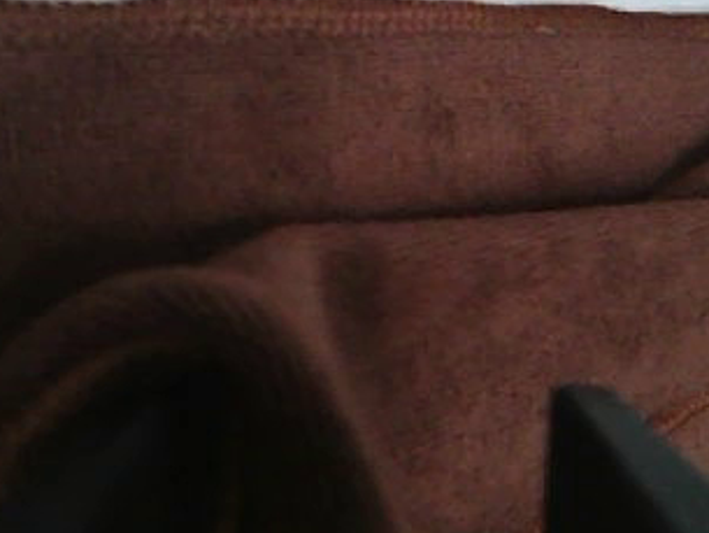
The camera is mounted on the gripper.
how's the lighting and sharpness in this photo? it's dim and fairly blurry, with deep shadows at the lower left.
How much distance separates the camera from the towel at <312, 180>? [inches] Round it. Roughly 6 inches.
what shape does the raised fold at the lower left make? a rounded arch
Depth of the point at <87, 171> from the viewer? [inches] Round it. 5 inches.
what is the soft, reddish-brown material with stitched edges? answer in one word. fabric
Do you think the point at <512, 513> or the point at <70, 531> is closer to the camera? The point at <70, 531>, I think.
